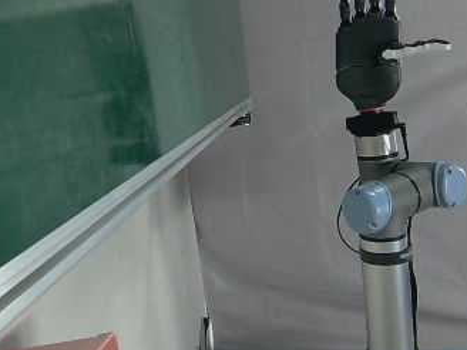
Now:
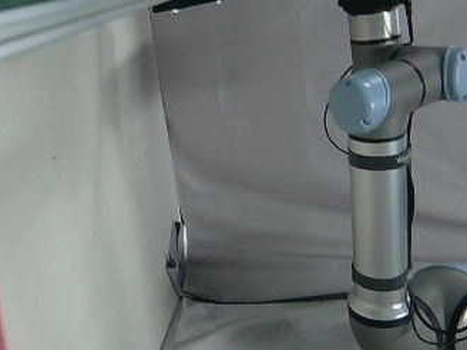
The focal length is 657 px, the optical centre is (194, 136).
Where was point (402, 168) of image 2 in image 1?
[405, 264]
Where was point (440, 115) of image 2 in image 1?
[436, 220]
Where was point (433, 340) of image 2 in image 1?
out of view
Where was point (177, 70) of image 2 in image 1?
[205, 181]
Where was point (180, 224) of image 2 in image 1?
[207, 320]
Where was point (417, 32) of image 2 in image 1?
[412, 150]
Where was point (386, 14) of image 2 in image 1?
[385, 136]
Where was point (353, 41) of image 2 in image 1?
[360, 158]
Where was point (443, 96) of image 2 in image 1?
[435, 203]
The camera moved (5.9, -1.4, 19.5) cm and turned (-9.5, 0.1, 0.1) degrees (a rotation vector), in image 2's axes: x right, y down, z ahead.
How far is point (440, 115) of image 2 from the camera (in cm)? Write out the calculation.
Match in image 1: (436, 220)
Lens distortion: small
Corrected for the turn = (436, 220) rotated by (9.5, -0.1, -0.1) degrees = (433, 110)
Disparity in x = 433 − 440 = -7 px, too small to triangulate
Depth by eye ≈ 130.1 cm
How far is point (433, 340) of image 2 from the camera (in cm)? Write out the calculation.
Match in image 1: out of view, so can't triangulate
Depth by eye ≈ 93.2 cm
